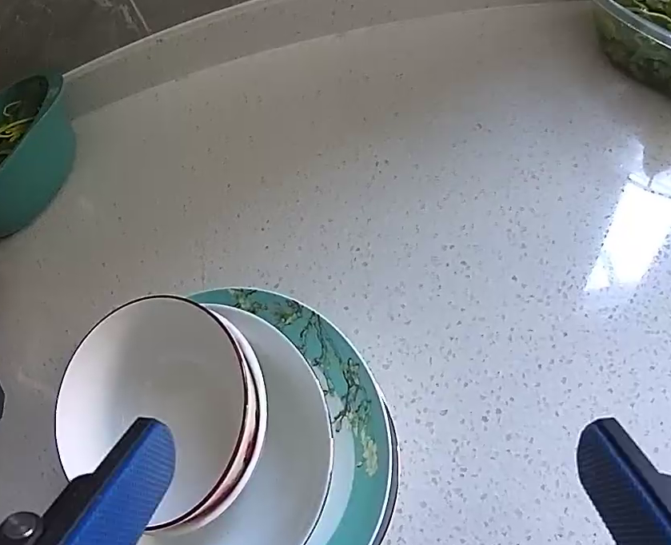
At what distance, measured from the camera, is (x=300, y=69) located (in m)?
0.458

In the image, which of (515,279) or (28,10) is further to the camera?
(28,10)

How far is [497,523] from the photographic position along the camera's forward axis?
225mm

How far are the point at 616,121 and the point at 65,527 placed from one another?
42.3 centimetres

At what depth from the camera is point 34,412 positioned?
1.096 ft

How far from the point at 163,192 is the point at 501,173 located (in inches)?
11.21

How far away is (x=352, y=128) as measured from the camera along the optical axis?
397 millimetres

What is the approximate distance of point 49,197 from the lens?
0.462 m

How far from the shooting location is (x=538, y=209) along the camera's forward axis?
318 millimetres

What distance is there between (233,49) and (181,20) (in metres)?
0.069

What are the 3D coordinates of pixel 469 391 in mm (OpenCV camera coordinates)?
(76, 68, 266)

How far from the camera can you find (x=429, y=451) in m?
0.256

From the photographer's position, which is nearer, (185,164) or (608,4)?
(608,4)

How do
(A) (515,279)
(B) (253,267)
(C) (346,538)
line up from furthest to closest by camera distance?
(B) (253,267) > (A) (515,279) > (C) (346,538)

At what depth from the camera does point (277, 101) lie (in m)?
0.440

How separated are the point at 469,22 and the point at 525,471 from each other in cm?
41.9

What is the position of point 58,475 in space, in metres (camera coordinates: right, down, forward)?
(-0.208, 0.148, 0.301)

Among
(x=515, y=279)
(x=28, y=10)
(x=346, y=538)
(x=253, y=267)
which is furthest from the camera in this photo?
(x=28, y=10)

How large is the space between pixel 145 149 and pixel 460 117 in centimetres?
30.3

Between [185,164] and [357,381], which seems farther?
[185,164]

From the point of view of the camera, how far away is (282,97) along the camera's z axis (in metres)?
0.441

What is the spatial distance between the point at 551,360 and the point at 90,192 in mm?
437

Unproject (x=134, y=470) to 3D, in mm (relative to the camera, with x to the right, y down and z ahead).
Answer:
(-44, 42, 94)
